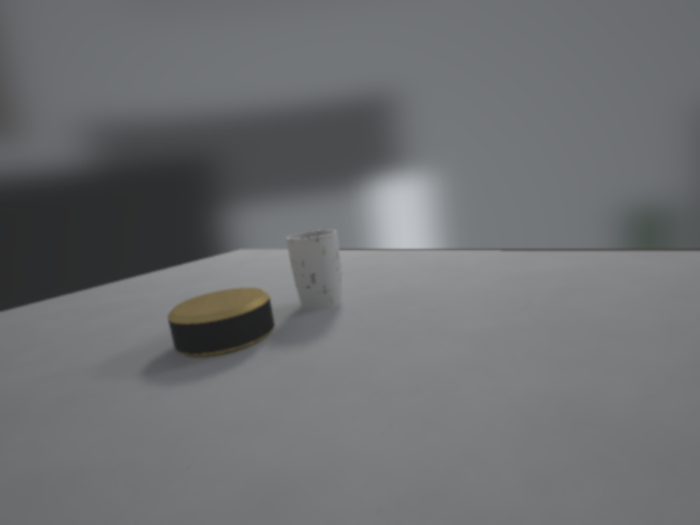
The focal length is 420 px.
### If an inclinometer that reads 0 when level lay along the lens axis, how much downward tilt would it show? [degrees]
~11°.

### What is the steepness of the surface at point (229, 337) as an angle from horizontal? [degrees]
~90°.

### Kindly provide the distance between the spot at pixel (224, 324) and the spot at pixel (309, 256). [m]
~0.109 metres.

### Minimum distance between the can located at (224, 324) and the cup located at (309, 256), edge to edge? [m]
~0.039 metres.

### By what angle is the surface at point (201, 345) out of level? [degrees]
~90°.

